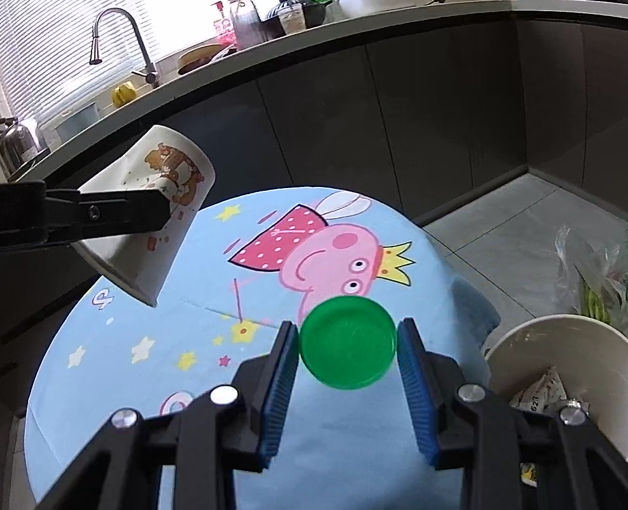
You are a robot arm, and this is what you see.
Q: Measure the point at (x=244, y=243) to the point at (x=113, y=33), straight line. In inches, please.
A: 50.8 in
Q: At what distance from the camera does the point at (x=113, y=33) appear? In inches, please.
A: 39.7 in
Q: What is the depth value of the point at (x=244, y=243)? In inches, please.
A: 17.5 in
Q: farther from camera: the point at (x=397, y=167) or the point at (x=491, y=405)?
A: the point at (x=397, y=167)
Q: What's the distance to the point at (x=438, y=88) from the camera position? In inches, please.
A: 39.7 in
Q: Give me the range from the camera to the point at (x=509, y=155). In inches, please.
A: 49.5 in
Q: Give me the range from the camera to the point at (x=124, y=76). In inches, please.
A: 44.3 in
